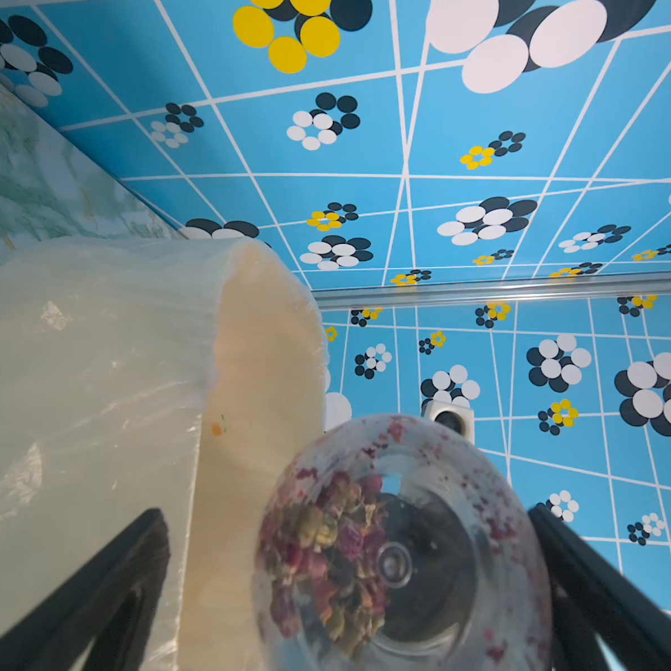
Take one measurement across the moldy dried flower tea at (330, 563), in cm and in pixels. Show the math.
Real size ~ 2.6 cm
Endpoints: (263, 564), (375, 563)
Size in the image = sqrt((375 - 263)**2 + (564 - 563)**2) = 112 px
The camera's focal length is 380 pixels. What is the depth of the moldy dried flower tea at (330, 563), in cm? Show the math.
Depth = focal length * real size / size in the image = 380 * 2.6 / 112 = 8.8 cm
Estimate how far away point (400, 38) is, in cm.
31.7
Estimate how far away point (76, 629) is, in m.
0.066
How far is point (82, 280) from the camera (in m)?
0.147
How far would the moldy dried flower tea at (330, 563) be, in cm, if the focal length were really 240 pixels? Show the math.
Depth = focal length * real size / size in the image = 240 * 2.6 / 112 = 5.6 cm
